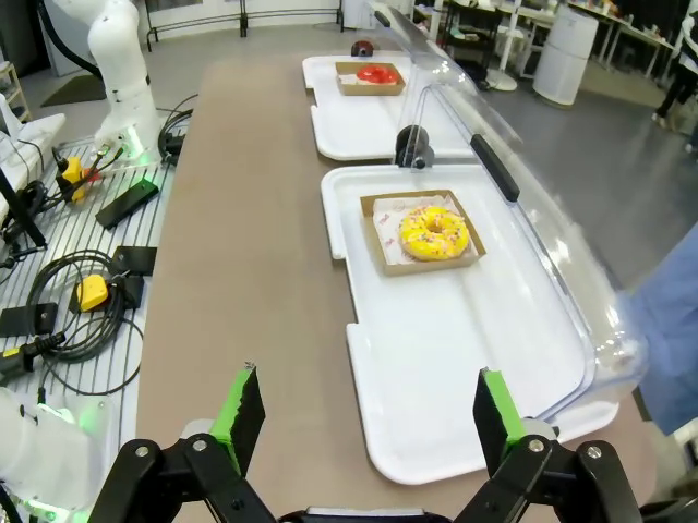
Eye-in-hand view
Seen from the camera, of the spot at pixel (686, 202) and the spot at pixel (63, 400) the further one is the spot at pixel (686, 202).
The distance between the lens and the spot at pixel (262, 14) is 356.8 cm.
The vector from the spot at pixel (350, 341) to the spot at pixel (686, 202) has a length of 331.9 cm.
